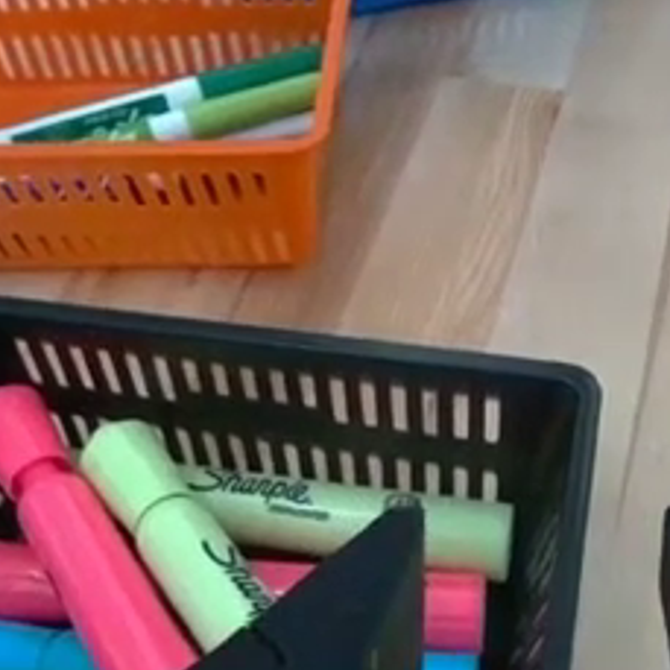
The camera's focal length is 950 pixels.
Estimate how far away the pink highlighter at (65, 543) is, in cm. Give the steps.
Physical size ≈ 1.7 cm
Edges: (36, 561), (109, 517)
Size in pixels = √((109 - 36)² + (561 - 517)²) = 85 px
Distance from the camera = focal length · physical size / size in pixels = 950 · 1.7 / 85 = 19.0 cm
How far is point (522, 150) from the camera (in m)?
0.32
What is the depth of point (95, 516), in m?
0.20
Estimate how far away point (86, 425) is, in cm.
23.1
